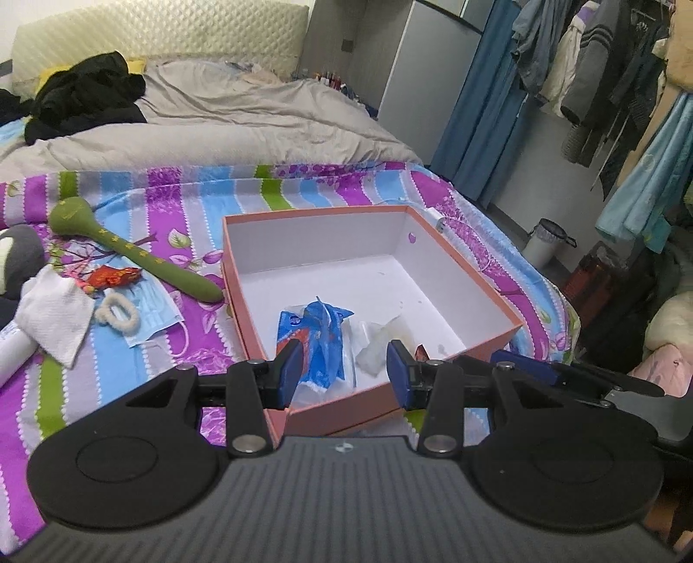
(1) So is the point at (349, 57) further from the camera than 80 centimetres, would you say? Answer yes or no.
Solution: Yes
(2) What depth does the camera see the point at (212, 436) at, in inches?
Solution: About 12.3 inches
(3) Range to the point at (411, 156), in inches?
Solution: About 41.3 inches
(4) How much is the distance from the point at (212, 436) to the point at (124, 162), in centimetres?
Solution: About 59.1 centimetres
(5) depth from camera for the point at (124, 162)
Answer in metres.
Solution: About 0.556 metres
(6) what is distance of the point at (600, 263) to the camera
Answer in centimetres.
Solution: About 127.8 centimetres
